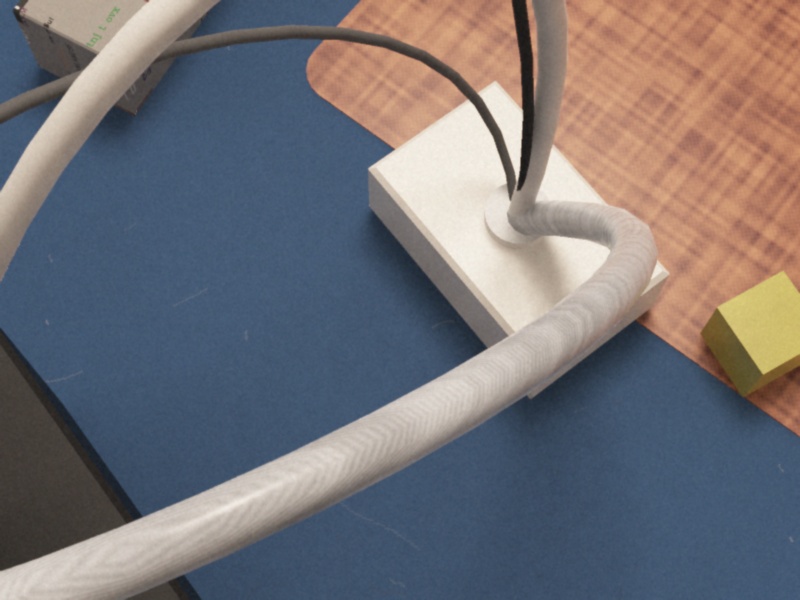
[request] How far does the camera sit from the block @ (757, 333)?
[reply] 0.452 meters.
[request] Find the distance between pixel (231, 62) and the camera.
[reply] 0.518 meters.
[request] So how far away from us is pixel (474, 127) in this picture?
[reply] 0.469 meters.
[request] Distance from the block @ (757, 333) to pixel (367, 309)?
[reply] 0.135 meters.
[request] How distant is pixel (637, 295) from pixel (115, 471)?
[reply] 0.223 meters.
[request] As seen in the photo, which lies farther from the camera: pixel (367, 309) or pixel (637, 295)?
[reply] Pixel (367, 309).
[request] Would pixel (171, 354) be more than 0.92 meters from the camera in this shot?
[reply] No.
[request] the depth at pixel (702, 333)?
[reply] 0.478 meters.
